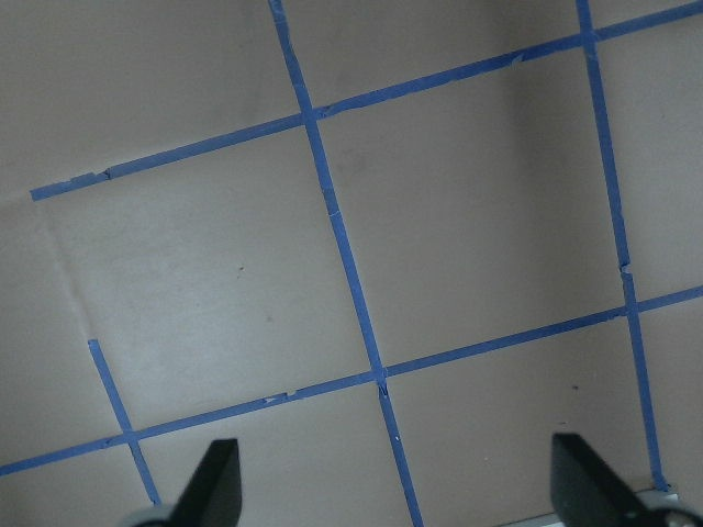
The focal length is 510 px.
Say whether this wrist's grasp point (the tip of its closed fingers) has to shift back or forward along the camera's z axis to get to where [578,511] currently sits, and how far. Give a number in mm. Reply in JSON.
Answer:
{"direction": "back", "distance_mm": 33}

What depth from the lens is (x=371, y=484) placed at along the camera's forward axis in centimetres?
50.5

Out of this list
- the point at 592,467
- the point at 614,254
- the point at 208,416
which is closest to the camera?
the point at 592,467

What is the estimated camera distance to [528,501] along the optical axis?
510mm

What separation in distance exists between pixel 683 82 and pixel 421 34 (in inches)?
8.86

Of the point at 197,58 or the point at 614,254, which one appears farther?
the point at 614,254

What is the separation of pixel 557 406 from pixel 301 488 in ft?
0.857

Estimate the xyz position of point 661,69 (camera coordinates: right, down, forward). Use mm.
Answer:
(257, -162, 424)

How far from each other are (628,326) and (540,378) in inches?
3.66

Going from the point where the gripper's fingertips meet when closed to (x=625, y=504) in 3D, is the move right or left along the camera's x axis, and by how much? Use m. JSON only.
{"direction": "right", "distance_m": 0.047}

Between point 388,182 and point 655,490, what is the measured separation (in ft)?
1.335

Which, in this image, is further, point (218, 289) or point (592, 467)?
point (218, 289)

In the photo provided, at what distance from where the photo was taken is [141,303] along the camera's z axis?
0.465m

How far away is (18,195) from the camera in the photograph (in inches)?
17.48

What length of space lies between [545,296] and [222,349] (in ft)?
0.986

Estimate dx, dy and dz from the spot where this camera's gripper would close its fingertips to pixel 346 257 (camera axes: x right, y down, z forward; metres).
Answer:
(-0.018, -0.063, 0.297)

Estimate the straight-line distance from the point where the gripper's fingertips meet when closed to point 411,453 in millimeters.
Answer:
364

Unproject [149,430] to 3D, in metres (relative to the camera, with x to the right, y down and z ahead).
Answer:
(-0.196, 0.161, 0.491)

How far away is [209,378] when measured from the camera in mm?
480

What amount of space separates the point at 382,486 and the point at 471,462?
0.091 metres

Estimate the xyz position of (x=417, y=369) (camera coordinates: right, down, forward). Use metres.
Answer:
(0.060, 0.099, 0.480)

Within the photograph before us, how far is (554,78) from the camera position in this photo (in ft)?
1.396

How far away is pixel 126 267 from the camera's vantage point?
1.501 ft

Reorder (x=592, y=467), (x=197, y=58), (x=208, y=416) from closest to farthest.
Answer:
(x=592, y=467)
(x=197, y=58)
(x=208, y=416)

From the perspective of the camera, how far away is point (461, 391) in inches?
19.06

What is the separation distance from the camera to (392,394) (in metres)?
0.485
